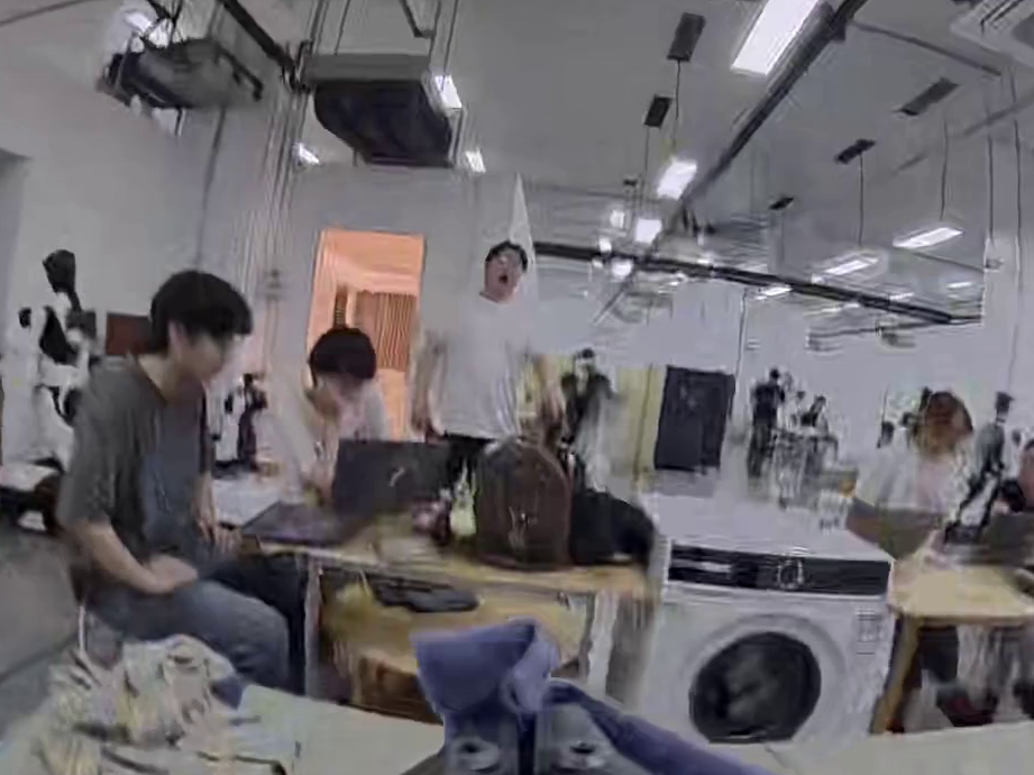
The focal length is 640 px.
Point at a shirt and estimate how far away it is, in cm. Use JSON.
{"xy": [488, 338], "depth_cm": 294.9}
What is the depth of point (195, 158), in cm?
535.9
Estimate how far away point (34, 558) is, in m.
2.627
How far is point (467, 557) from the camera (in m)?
1.452
